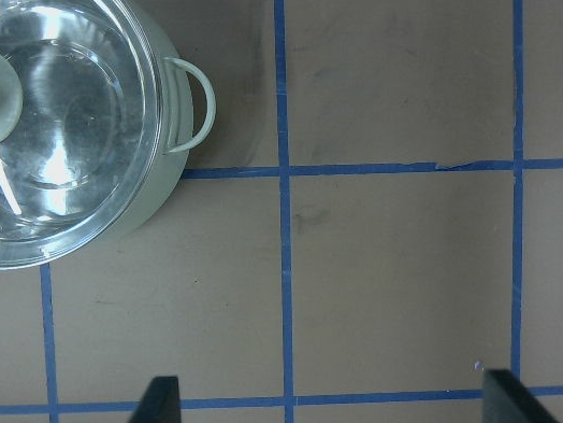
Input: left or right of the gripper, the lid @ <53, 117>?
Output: left
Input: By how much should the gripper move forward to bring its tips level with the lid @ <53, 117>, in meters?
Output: 0.295
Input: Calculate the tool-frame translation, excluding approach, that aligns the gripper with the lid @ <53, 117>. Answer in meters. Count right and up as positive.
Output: [-0.225, 0.104]
